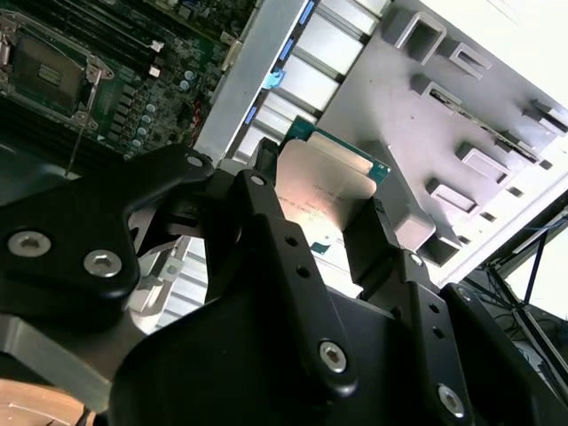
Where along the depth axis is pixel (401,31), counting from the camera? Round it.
Roughly 27 cm.
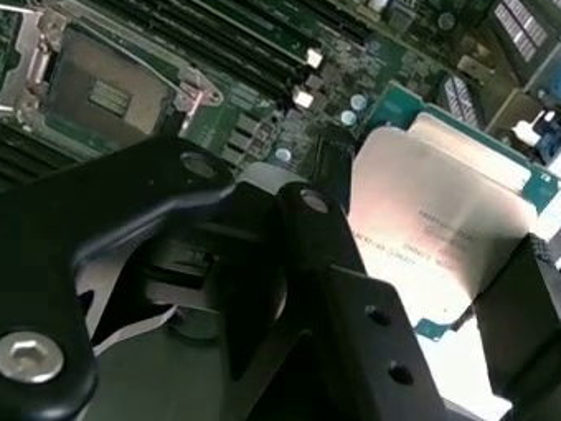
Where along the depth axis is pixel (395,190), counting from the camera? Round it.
Roughly 14 cm.
